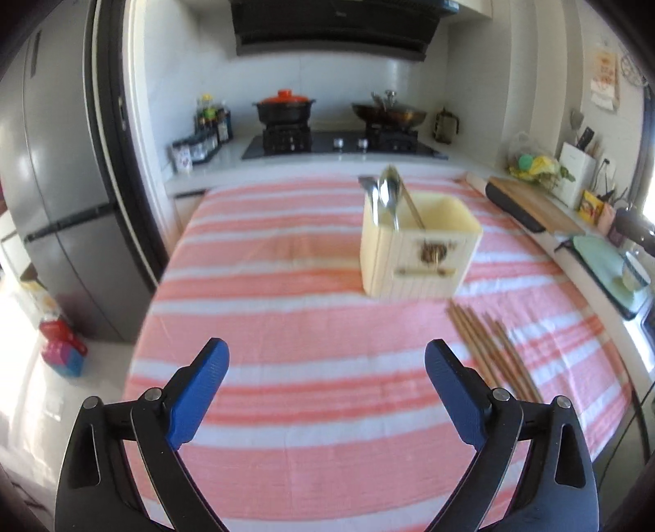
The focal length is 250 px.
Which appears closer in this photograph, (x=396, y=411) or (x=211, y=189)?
(x=396, y=411)

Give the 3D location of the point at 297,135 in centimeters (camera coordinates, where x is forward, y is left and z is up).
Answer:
(86.8, 10.6, 52.0)

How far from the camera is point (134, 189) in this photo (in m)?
0.57

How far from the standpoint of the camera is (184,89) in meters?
0.69

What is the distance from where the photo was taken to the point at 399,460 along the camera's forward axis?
0.20 m

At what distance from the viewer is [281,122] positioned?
32.36 inches

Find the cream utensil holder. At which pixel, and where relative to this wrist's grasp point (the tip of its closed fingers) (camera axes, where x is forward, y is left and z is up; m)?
(417, 249), offset (0.176, -0.117, 0.062)

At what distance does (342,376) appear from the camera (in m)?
0.28

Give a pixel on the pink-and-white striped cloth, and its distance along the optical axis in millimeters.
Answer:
(286, 327), 333 millimeters

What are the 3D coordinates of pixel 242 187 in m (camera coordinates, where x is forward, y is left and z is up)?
(0.687, 0.241, 0.244)

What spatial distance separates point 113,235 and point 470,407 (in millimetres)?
998

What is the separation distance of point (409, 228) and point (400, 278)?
0.309 feet

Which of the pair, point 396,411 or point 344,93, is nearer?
point 396,411

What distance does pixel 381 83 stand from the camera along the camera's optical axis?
1.00 metres

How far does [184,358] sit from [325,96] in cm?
123.8

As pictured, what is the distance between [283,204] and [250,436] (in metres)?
0.51

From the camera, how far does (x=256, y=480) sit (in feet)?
0.60

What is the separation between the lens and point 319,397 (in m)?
0.26

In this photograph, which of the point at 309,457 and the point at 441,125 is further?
the point at 441,125
